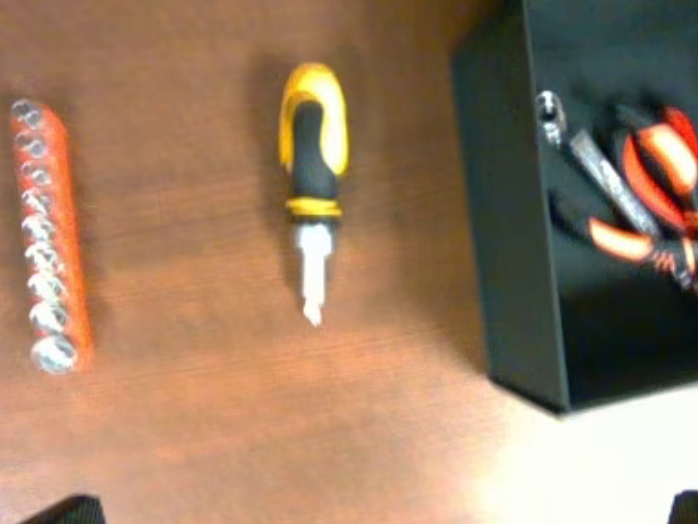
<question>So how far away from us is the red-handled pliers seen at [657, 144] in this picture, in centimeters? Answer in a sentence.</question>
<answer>In this image, the depth of the red-handled pliers seen at [657, 144] is roughly 31.9 cm.</answer>
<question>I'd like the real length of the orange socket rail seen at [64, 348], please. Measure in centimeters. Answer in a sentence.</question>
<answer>The object referred to as the orange socket rail seen at [64, 348] is roughly 12.1 cm long.</answer>
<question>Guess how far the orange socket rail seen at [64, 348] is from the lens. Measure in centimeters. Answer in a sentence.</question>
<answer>The orange socket rail seen at [64, 348] is at a depth of 26.9 cm.</answer>
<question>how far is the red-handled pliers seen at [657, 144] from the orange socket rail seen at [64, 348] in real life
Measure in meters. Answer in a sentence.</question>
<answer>As the crow flies, the orange socket rail seen at [64, 348] to the red-handled pliers seen at [657, 144] is 0.317 m.</answer>
